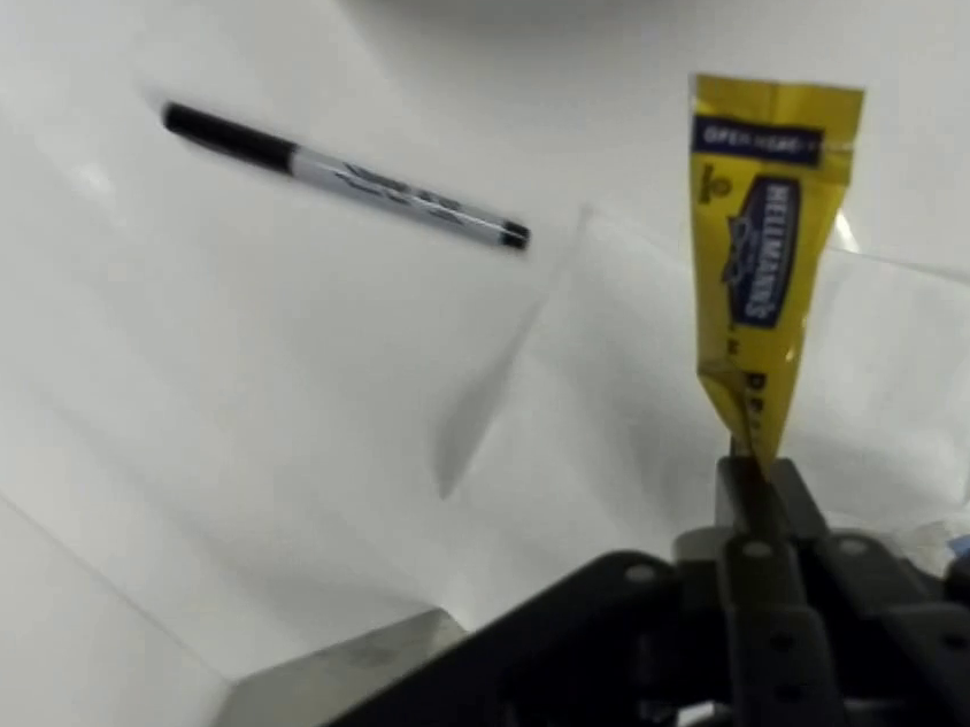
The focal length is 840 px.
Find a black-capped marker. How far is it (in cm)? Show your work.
Location: (346, 176)
Opposite edges: (161, 114), (529, 243)
Size in pixels = sqrt((529 - 161)^2 + (243 - 114)^2) = 390 px
Real size: about 14.6 cm
Depth = focal length * real size / size in pixels = 840 * 14.6 / 390 = 31.4 cm
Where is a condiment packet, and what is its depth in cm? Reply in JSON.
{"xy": [771, 241], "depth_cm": 14.7}
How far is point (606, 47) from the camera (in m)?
0.282
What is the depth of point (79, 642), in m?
0.452
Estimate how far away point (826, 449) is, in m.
0.340
